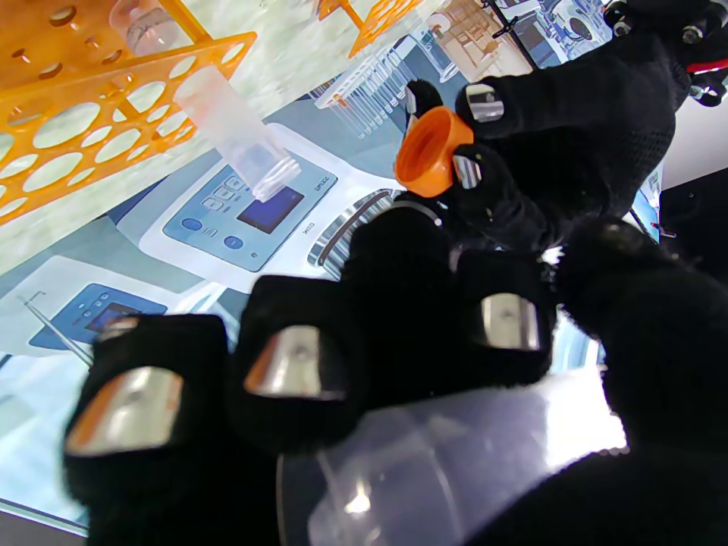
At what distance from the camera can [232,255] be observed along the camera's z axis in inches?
27.69

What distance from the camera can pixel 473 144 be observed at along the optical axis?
150 millimetres

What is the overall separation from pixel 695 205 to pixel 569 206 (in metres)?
4.245

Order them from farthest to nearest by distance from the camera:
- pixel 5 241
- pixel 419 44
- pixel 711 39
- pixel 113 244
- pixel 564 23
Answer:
pixel 564 23 → pixel 419 44 → pixel 113 244 → pixel 5 241 → pixel 711 39

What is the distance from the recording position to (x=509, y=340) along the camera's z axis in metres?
0.069

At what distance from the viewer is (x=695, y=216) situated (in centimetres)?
340.3

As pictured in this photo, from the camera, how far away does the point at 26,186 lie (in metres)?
0.189

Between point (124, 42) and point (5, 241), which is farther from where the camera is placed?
point (5, 241)

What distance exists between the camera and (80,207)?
409 millimetres

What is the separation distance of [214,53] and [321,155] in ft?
2.399

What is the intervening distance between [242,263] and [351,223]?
0.275m

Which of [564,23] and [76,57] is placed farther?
[564,23]

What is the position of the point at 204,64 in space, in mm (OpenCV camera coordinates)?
(-82, -107, 212)

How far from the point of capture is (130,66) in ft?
0.553

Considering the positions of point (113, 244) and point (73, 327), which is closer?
point (73, 327)

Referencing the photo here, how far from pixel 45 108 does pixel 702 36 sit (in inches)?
11.22

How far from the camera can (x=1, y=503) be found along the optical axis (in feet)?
1.486

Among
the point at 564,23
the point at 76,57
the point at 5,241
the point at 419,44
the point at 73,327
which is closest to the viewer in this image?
the point at 76,57

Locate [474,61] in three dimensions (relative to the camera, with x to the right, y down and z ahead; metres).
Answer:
(0.644, -1.234, 2.412)

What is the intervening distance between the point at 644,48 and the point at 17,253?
51.1 centimetres

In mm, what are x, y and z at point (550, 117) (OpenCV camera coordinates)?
(73, -61, 162)

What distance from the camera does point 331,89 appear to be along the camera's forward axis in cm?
103.9
